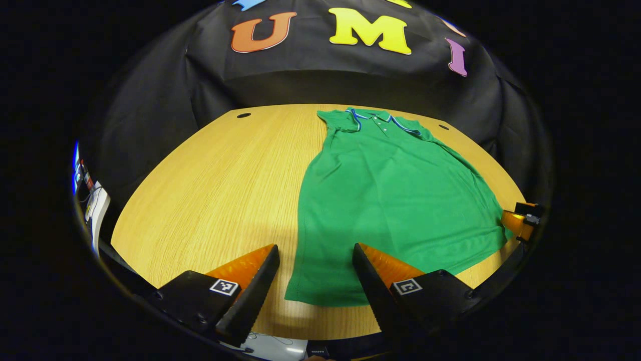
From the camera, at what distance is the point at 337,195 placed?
0.670 feet

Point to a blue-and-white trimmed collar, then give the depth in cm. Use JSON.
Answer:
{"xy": [381, 116], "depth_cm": 43.3}

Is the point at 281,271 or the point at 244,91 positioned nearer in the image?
the point at 281,271

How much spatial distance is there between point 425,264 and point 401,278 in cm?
8.3

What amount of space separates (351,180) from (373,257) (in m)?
0.133

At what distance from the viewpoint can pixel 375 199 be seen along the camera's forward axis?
0.199 meters

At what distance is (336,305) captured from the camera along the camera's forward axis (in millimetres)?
106

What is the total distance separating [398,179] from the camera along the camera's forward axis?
0.228 metres

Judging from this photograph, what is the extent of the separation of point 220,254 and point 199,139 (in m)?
0.386

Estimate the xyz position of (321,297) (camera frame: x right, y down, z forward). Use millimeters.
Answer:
(2, 117, 112)

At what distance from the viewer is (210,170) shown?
0.239 m

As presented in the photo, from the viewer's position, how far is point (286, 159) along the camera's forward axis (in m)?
0.265

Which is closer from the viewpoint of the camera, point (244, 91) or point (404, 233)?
point (404, 233)

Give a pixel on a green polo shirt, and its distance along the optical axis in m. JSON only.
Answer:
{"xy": [395, 195], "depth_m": 0.204}

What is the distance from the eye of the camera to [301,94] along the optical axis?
1.786 ft

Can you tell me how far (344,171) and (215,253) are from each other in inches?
8.54

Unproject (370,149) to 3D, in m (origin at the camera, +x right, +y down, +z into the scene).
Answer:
(0.100, -0.077, 0.293)

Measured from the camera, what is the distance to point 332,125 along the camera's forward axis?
0.370 m

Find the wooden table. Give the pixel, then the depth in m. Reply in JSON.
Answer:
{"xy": [210, 175], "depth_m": 0.229}
